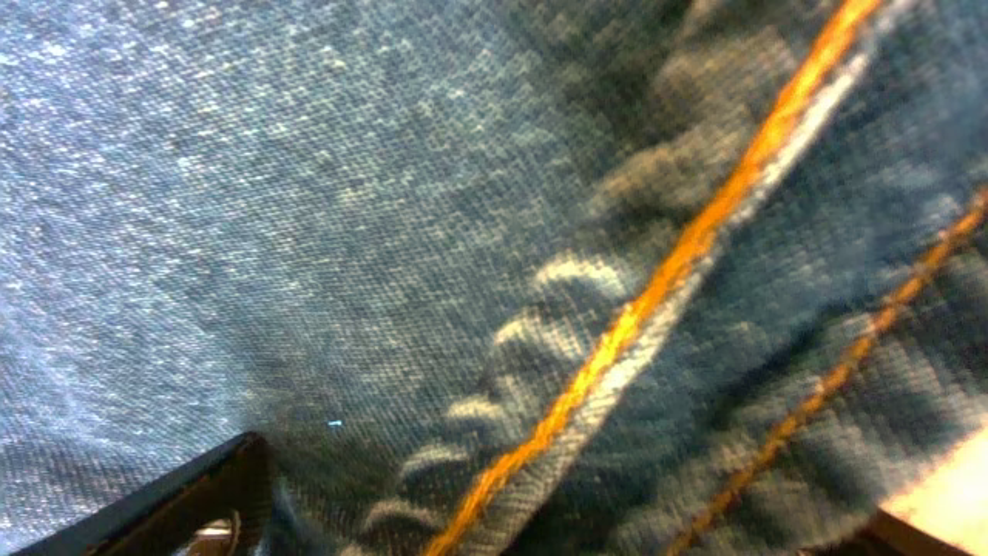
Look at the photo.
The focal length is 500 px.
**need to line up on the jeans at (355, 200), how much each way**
23 mm to the left; 47 mm up.

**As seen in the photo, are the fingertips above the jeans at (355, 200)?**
No.

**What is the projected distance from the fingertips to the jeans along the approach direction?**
Approx. 13 mm.

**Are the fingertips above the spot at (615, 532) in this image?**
Yes.

